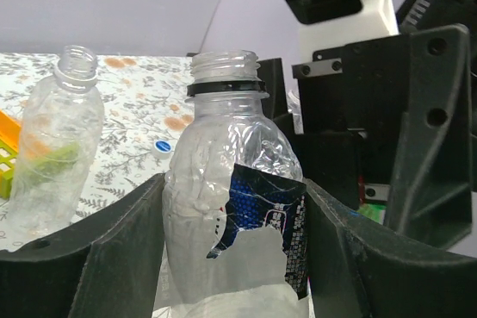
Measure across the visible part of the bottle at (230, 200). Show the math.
True size ≈ 4.9 cm
Edges: (162, 202), (303, 198)
Size in the image = sqrt((303 - 162)^2 + (202 - 198)^2) = 141 px
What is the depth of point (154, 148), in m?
0.52
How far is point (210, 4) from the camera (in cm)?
85.2
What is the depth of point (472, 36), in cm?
21.4
